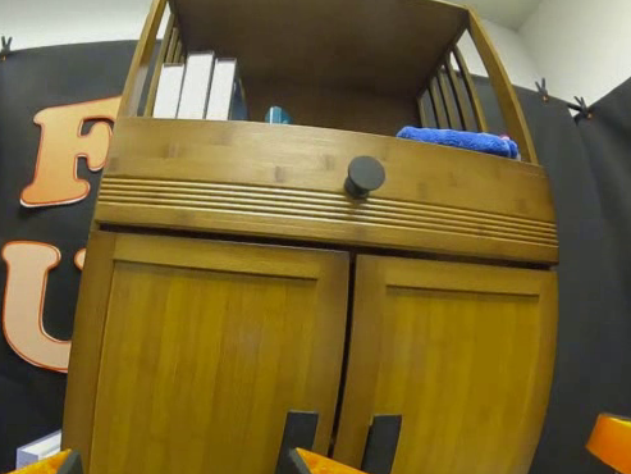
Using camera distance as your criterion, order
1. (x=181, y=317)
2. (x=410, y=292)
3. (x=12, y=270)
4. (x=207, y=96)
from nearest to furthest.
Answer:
(x=181, y=317) < (x=410, y=292) < (x=207, y=96) < (x=12, y=270)

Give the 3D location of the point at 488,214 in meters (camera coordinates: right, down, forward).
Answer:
(0.212, -0.031, 0.468)

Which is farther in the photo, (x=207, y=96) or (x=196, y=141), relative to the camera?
(x=207, y=96)

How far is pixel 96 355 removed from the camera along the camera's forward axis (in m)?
0.356

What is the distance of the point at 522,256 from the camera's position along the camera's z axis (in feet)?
1.495

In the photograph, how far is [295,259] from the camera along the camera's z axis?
0.420 m

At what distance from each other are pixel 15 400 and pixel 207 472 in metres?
0.698

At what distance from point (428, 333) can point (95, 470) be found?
395mm

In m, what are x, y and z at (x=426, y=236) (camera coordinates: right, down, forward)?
(0.125, -0.002, 0.445)

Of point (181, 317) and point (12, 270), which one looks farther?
point (12, 270)

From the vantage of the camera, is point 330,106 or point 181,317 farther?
point 330,106

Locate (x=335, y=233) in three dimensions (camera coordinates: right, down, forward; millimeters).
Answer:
(22, -4, 429)

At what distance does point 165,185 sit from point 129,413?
0.919ft

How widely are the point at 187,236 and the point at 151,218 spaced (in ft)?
0.144

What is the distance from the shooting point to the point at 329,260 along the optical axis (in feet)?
1.400

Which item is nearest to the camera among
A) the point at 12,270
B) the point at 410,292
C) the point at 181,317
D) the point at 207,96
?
the point at 181,317

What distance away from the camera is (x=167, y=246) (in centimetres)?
39.9

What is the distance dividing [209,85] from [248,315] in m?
0.401

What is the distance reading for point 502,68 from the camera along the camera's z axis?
1.989ft

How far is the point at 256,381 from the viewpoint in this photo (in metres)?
0.383

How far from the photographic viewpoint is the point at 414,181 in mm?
466

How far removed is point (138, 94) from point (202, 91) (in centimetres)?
9.7

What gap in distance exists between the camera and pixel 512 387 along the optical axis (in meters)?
0.426
